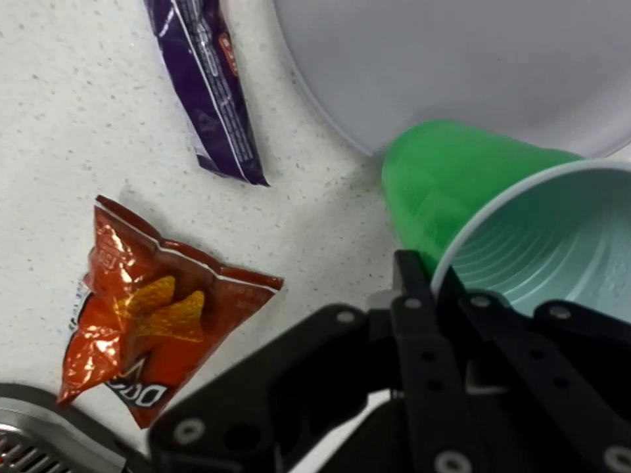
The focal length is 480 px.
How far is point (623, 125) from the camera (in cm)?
29.5
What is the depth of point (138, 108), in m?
0.28
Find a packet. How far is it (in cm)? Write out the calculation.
Location: (166, 301)
Edge pixels: (118, 395), (187, 245)
Size in pixels = sqrt((187 - 118)^2 + (395 - 245)^2) = 165 px
Real size ≈ 10.6 cm
Distance = focal length * real size / size in pixels = 480 * 10.6 / 165 = 30.8 cm
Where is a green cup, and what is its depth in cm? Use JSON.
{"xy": [552, 225], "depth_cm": 20.0}
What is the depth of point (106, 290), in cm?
27.8
